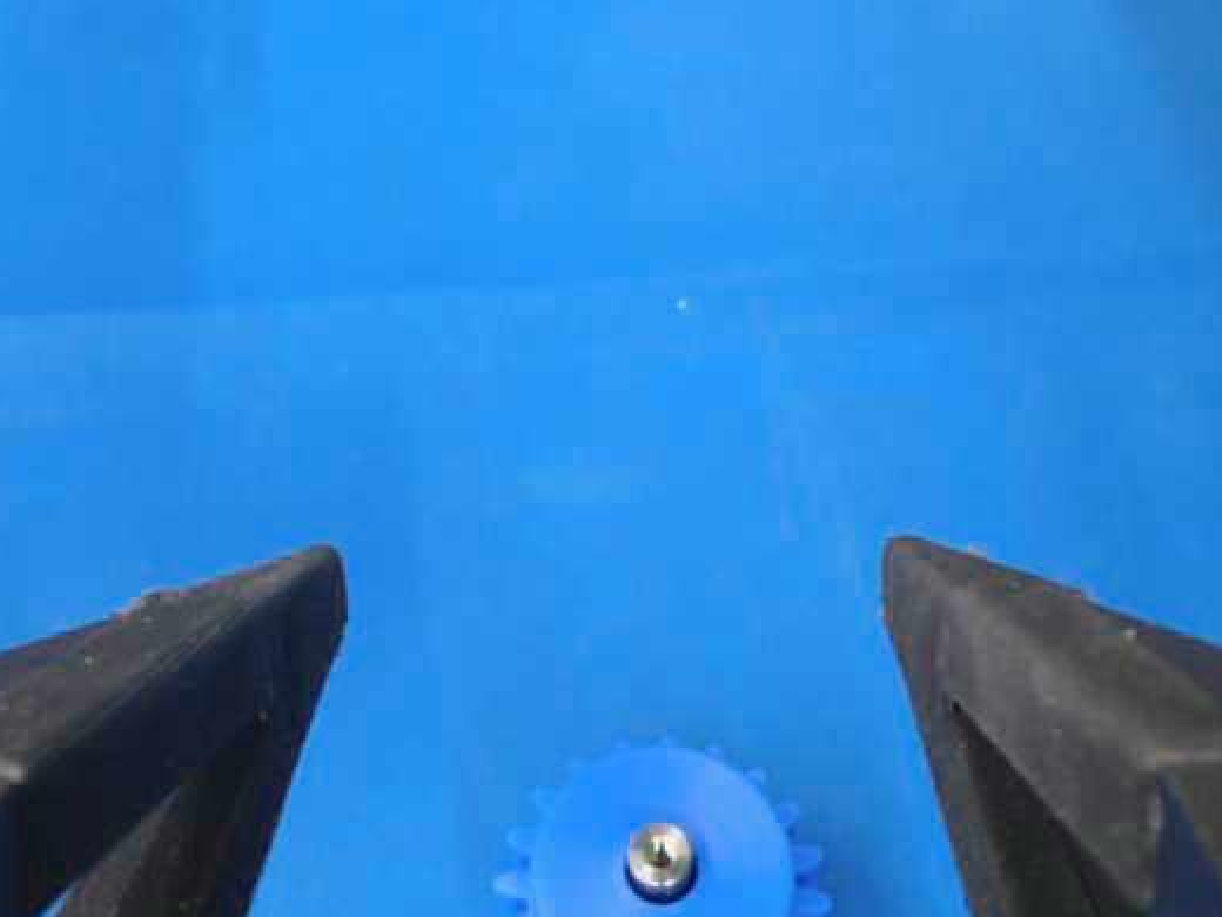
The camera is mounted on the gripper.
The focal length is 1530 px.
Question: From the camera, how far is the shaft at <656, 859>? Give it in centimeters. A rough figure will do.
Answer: ~28 cm

